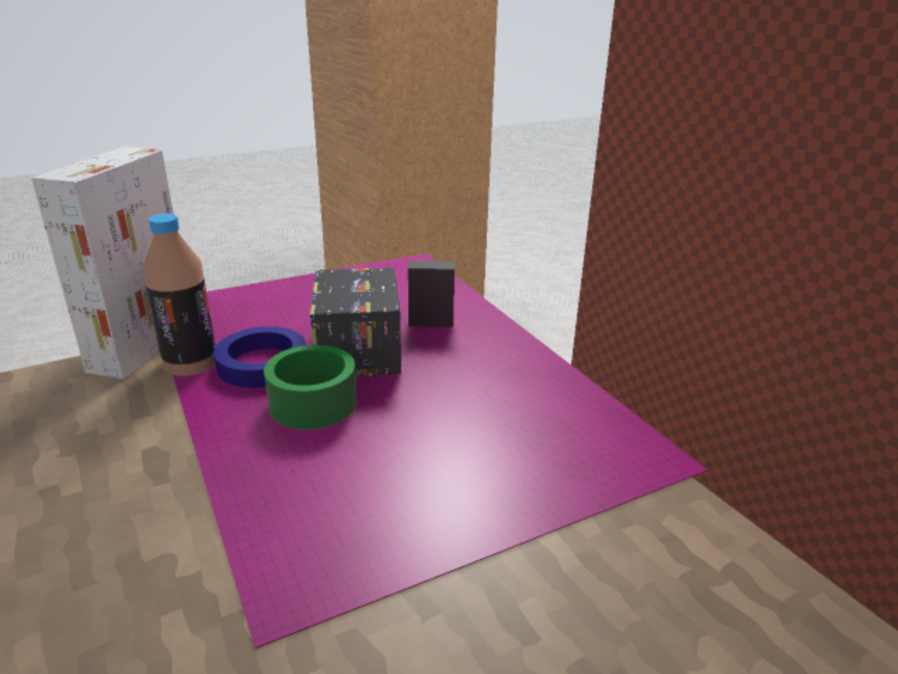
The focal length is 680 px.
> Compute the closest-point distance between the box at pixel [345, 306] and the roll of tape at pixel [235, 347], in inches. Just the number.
0.5
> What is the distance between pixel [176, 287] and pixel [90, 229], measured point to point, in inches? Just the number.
4.0
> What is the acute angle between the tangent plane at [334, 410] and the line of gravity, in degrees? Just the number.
0
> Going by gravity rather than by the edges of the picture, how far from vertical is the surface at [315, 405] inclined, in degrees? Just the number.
0
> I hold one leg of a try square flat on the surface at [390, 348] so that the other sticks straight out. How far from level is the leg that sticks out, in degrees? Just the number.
0
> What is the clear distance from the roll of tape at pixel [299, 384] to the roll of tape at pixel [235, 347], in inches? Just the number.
0.5
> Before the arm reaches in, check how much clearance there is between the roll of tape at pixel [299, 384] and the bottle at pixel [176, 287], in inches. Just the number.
4.2
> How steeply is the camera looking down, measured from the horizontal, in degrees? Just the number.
28
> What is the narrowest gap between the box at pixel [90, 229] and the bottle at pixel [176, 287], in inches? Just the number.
0.8
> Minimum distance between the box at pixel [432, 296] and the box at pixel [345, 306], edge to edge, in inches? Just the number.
0.7
